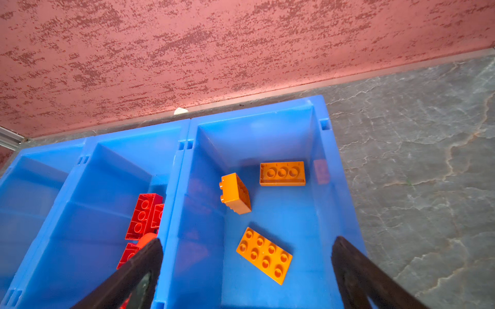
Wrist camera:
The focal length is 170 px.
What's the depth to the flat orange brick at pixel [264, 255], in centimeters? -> approx. 21.0 centimeters
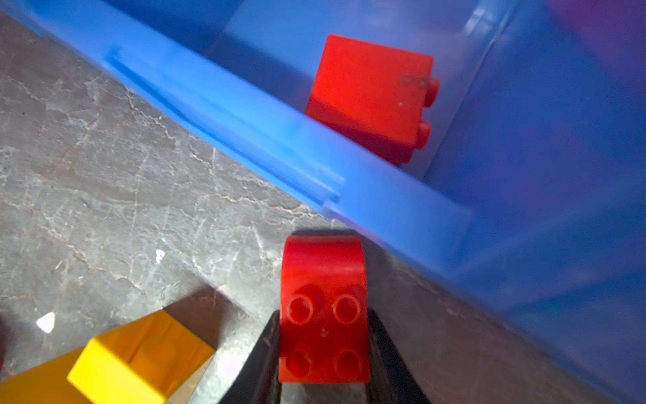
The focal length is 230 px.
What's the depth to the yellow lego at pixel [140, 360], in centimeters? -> approx. 7.6 centimeters
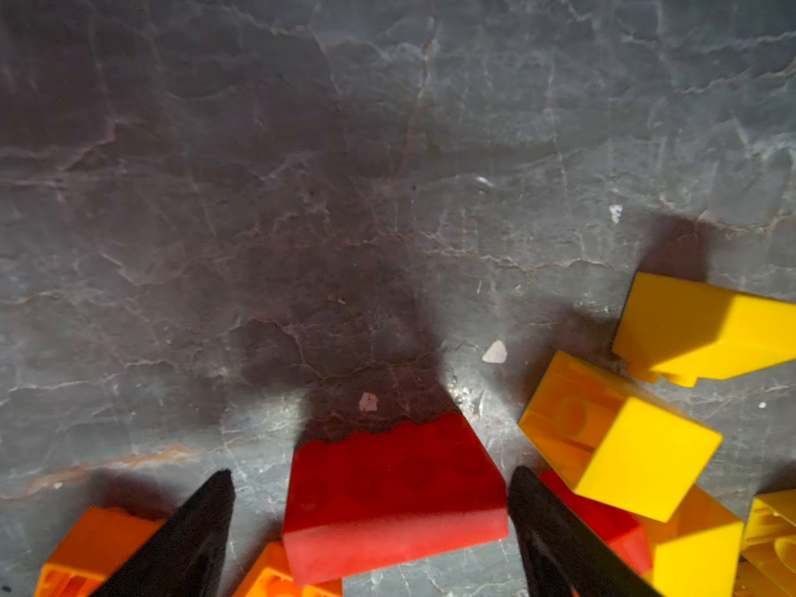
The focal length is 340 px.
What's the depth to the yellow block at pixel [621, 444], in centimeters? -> approx. 9.7 centimeters
